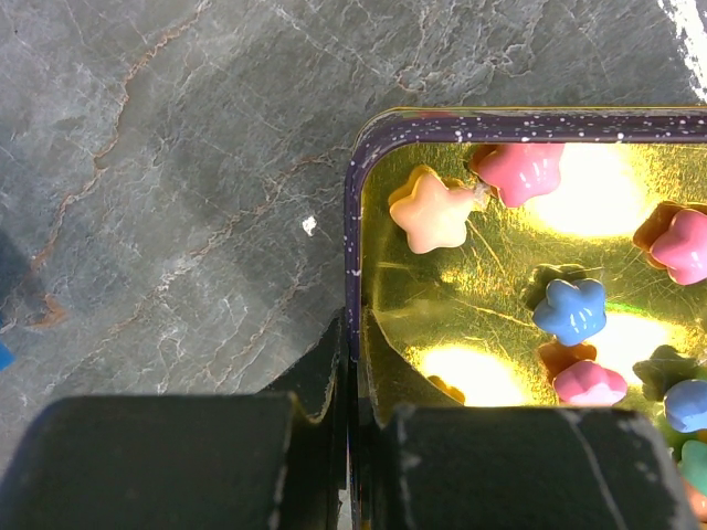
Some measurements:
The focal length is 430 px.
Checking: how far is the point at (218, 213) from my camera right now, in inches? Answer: 6.5 inches.
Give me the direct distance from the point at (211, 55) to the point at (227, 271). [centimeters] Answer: 7.8 centimeters.
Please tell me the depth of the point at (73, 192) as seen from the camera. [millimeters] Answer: 163 millimeters.
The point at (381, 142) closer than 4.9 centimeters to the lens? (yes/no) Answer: No.
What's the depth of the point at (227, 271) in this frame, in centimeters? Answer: 17.1 centimeters.
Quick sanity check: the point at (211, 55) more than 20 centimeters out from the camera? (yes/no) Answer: No.
